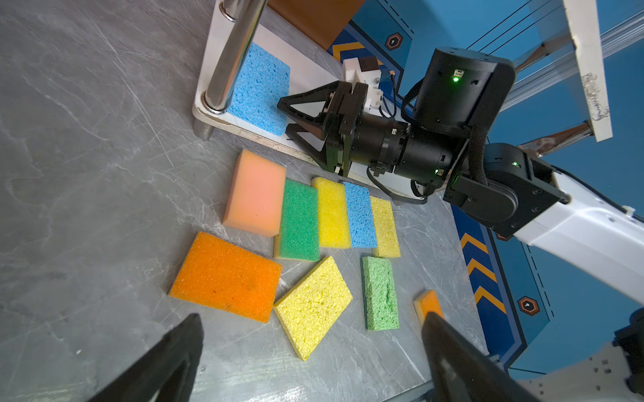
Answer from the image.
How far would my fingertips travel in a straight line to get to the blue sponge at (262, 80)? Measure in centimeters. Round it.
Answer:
30 cm
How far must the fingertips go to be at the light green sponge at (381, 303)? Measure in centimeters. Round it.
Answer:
36 cm
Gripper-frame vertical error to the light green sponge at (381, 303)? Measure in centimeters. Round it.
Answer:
26 cm down
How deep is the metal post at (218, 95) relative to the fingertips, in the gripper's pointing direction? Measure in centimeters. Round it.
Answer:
21 cm
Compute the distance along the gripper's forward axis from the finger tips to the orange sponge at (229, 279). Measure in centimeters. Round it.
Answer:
13 cm
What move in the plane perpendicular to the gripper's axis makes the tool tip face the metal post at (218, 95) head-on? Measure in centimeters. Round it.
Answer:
10 cm left and 7 cm up
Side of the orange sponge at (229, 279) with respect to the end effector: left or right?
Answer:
left
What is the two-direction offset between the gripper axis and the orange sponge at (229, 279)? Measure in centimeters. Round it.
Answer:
10 cm left and 11 cm down
